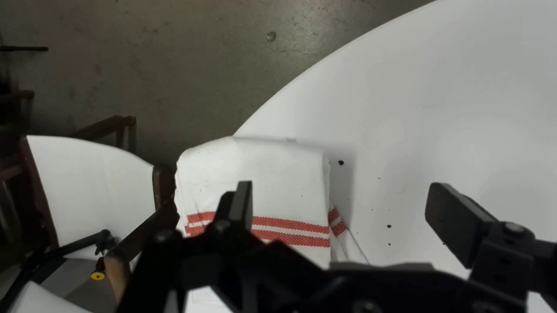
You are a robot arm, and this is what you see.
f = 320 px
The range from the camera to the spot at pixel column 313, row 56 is 40 inches.
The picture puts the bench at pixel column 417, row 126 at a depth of 11 inches.
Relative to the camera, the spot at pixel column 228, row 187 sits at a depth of 12 inches.
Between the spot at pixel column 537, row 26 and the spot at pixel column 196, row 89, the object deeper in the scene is the spot at pixel column 196, row 89.
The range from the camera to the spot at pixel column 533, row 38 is 9 inches.
